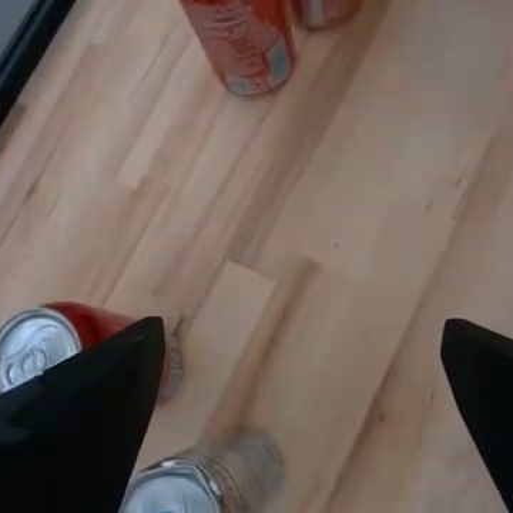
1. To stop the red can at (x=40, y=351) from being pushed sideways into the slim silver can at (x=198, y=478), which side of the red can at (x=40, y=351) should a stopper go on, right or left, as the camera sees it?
right
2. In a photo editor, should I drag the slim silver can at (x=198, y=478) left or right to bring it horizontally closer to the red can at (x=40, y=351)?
left
